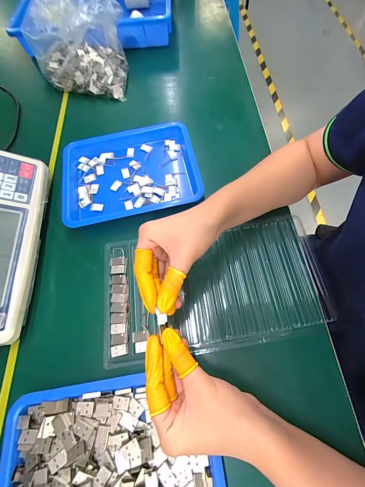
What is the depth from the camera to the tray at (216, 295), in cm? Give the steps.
Edge pixels: (104, 321), (322, 283)
Physical size parallel to the image plane ≈ 30.2 cm
Apparent size = sqrt((322 - 104)^2 + (321 - 283)^2) = 221 px
Focal length ≈ 240 px
Distance from the camera = focal length * physical size / apparent size = 240 * 30.2 / 221 = 32.8 cm
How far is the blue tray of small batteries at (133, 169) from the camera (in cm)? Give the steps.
Edge pixels: (61, 189), (196, 159)
Physical size parallel to the image plane ≈ 22.7 cm
Apparent size = sqrt((196 - 61)^2 + (189 - 159)^2) = 138 px
Distance from the camera = focal length * physical size / apparent size = 240 * 22.7 / 138 = 39.5 cm
